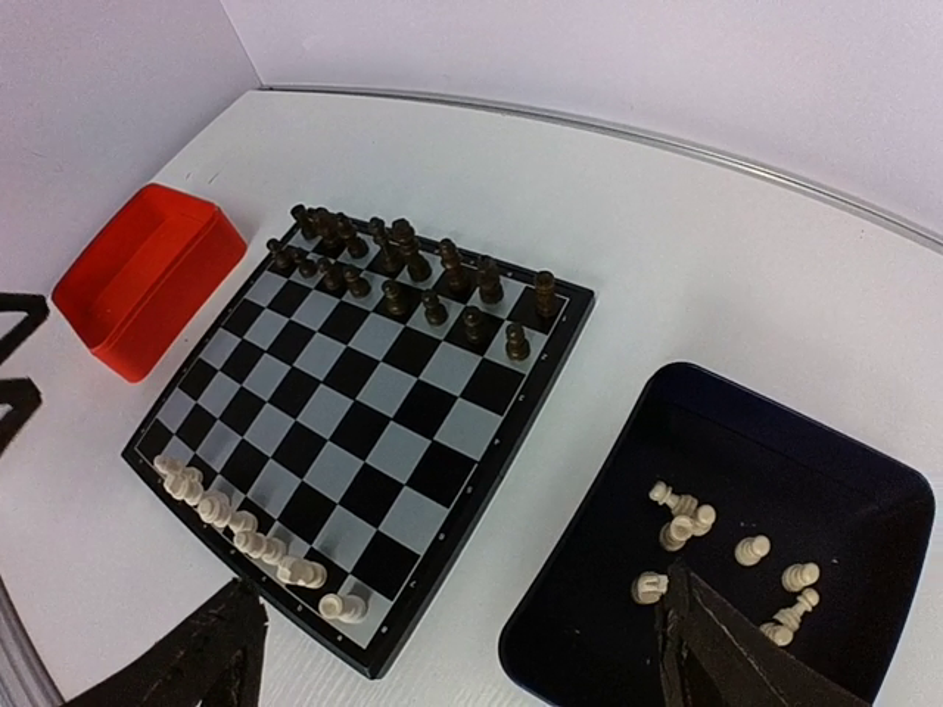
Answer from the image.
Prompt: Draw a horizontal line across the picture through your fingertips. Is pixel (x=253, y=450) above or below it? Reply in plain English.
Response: Pixel (x=253, y=450) appears above the fingertips in the picture.

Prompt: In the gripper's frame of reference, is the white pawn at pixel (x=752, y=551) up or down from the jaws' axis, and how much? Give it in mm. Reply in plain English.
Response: Move 105mm down.

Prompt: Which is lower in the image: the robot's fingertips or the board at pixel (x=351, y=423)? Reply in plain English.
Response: In the image, the robot's fingertips appear lower than the board at pixel (x=351, y=423).

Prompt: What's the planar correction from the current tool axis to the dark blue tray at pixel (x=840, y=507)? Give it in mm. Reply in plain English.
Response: It's 232mm right and 101mm down.

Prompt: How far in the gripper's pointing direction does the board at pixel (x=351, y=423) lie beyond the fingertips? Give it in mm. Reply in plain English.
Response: Roughly 211mm.

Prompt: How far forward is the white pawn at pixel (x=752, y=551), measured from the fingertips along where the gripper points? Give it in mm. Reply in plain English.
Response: 92mm in the pointing direction.

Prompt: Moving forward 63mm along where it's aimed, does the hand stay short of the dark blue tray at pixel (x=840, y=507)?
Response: yes

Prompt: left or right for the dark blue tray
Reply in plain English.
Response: Right, judging by the image.

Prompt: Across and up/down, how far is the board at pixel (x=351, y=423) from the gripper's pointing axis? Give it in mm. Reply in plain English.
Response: Move the gripper 69mm left and 96mm down.

